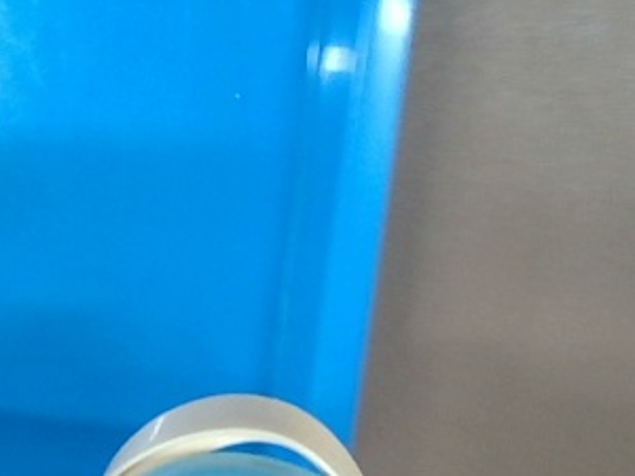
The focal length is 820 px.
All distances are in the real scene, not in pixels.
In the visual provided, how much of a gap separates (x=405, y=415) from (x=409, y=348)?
23 millimetres

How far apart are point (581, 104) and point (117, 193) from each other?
0.15 metres

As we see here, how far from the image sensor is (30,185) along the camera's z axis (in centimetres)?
25.2

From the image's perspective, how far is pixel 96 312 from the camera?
0.26 metres

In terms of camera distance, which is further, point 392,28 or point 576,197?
point 576,197

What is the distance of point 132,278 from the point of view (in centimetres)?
25.7

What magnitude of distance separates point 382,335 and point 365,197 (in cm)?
5.8

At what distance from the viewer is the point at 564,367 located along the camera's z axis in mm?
271

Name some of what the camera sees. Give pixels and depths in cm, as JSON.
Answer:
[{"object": "tray", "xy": [28, 265], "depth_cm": 25.6}]

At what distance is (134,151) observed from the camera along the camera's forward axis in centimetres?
25.1

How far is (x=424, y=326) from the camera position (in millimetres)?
267

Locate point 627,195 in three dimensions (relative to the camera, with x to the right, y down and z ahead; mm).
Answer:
(98, -13, 262)

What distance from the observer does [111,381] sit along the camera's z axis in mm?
263

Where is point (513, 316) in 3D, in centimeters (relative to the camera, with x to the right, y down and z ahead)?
(6.3, 2.5, 26.7)

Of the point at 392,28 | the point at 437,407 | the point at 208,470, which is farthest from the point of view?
the point at 437,407

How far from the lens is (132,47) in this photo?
0.808 ft

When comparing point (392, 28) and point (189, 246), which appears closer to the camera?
point (392, 28)

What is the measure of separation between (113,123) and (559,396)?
6.64 inches
